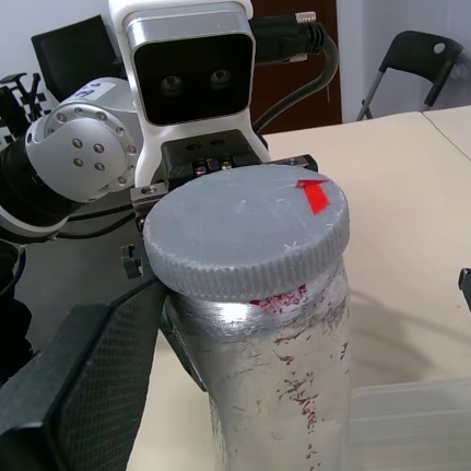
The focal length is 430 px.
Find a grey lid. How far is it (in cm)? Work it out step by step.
Position in the image: (237, 236)
Opposite edges: (146, 247), (347, 220)
Size in the image = √((347 - 146)² + (247 - 220)²) = 203 px
Actual size ≈ 4.3 cm
Distance = focal length · actual size / size in the image = 430 · 4.3 / 203 = 9.1 cm
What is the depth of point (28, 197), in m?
0.265
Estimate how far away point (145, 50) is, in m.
0.133
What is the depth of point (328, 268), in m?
0.090
